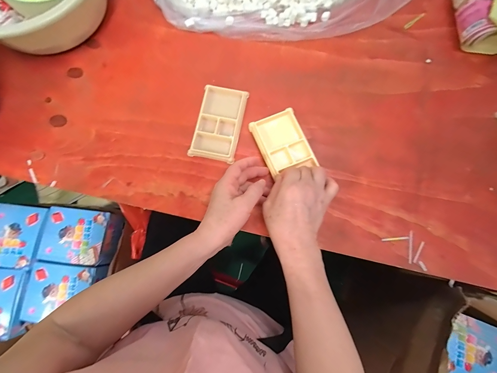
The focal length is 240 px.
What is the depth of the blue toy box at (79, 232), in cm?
67.0
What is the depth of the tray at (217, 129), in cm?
42.1
